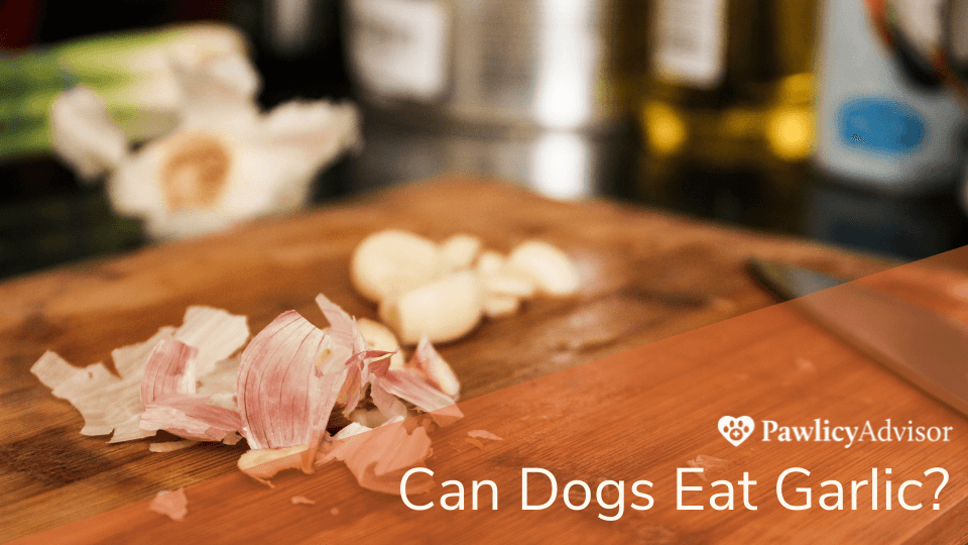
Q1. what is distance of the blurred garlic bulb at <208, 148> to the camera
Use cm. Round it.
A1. roughly 39 centimetres

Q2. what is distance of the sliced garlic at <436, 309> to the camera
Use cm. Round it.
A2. roughly 30 centimetres

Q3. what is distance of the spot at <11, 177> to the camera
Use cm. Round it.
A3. roughly 44 centimetres

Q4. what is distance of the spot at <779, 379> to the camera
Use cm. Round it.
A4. roughly 29 centimetres

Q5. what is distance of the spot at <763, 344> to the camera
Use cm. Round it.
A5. roughly 30 centimetres

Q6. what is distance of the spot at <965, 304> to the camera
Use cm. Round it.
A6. roughly 32 centimetres

